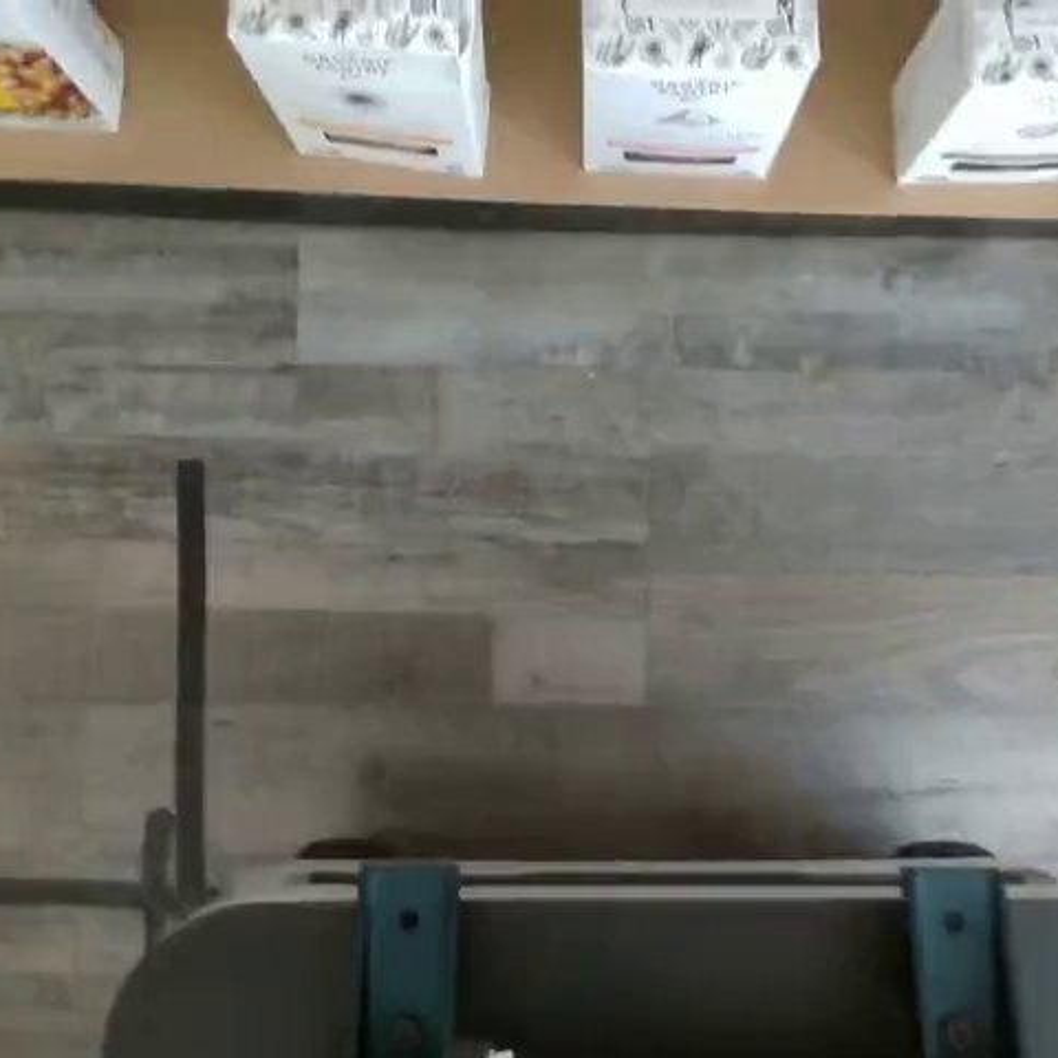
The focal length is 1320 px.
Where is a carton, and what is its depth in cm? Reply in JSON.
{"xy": [695, 82], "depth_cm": 70.2}
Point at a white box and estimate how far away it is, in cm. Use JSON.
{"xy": [1017, 89], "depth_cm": 69.6}
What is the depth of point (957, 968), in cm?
57.1
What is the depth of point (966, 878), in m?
0.575
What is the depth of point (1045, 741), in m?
0.928
